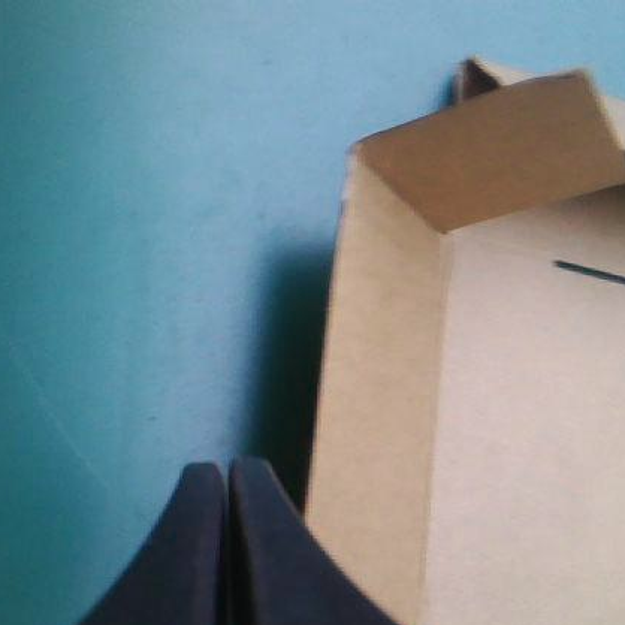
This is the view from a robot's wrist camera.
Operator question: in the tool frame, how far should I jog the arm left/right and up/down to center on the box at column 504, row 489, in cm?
14.0 right, 13.3 down
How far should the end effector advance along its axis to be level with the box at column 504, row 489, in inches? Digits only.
8.2
